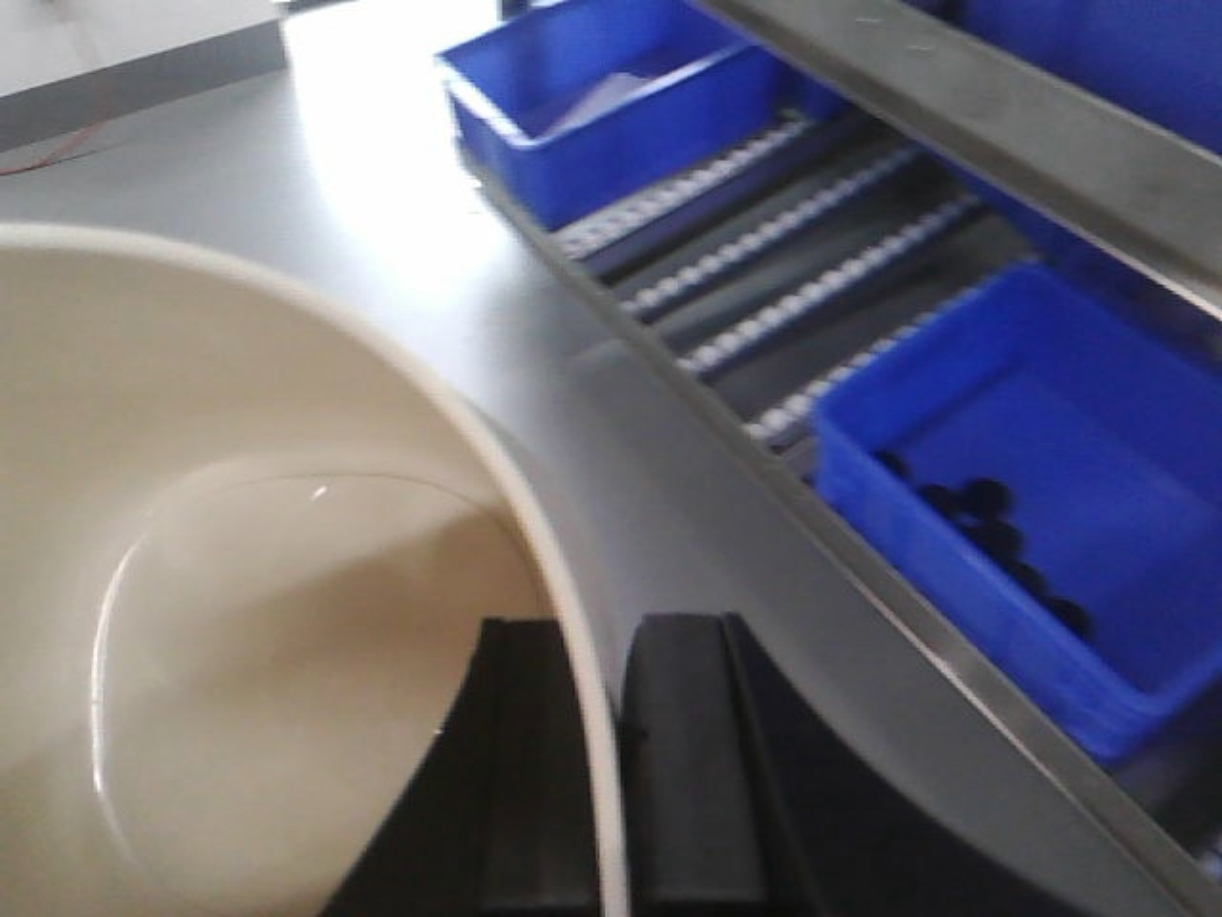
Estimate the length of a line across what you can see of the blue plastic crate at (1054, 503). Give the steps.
Physical span: about 41.1 cm
Opposite edges: (947, 614), (1187, 366)
Span in the image = sqrt((1187 - 947)^2 + (614 - 366)^2) = 345 px
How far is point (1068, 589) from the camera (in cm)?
113.8
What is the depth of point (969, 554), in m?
0.991
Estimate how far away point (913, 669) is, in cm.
106.0
